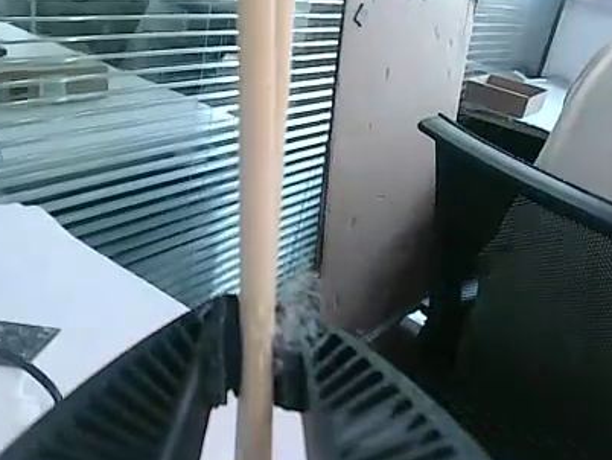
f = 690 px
Please tell me the depth of pixel [104, 399] as seen from the camera.
It's about 3.9 inches away.
How far is it from pixel [29, 459] over to pixel [95, 401]?
Straight line: 0.5 inches.
Tell me the distance from the viewpoint to pixel [99, 387].
Maybe 4.0 inches.
Please report the distance between the lens and pixel [95, 401].
Depth: 3.9 inches.
how far pixel [104, 399] from pixel [165, 364]
Around 0.5 inches, point to point.
